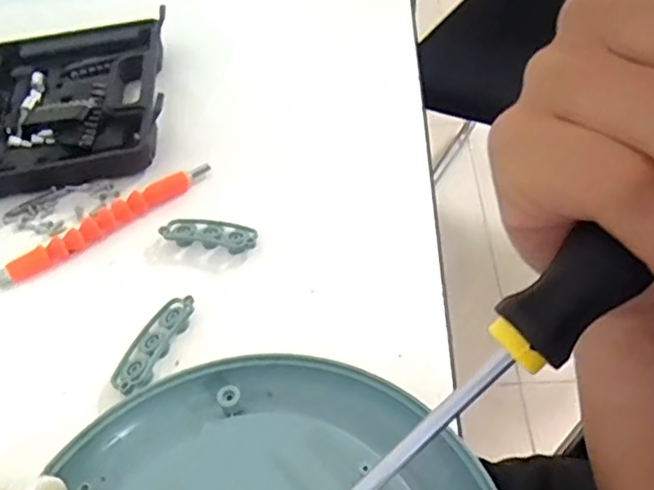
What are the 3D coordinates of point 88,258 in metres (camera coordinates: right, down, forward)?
(-0.170, 0.010, 0.452)

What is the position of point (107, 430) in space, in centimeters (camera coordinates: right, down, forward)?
(-11.6, 9.9, 33.7)

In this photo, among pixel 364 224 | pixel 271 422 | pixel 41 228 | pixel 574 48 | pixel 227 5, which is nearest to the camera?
pixel 574 48

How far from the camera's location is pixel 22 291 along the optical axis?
433 millimetres

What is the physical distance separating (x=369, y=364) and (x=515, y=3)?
41.81 inches

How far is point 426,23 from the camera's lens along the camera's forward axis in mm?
2149

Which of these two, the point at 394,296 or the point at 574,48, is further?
the point at 394,296

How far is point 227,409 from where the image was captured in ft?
1.103

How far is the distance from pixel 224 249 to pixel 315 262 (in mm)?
67

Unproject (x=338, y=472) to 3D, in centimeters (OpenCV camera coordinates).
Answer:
(0.5, 10.8, 30.0)

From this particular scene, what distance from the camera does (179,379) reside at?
351 mm

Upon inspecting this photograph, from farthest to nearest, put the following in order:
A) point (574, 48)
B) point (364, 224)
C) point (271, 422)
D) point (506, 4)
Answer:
1. point (506, 4)
2. point (364, 224)
3. point (271, 422)
4. point (574, 48)

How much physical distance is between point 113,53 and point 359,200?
1.014ft

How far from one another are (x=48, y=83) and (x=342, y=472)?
0.464 meters

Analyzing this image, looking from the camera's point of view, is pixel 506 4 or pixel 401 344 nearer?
pixel 401 344

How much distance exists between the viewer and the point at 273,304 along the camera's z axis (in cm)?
40.6

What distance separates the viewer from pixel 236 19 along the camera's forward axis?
2.137 ft

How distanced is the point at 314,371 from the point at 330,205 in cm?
14.1

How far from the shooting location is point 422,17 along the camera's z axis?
7.029 ft

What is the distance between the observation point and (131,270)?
1.442ft

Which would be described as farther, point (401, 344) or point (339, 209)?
point (339, 209)

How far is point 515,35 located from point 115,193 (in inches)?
39.00

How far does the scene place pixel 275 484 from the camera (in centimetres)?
30.5
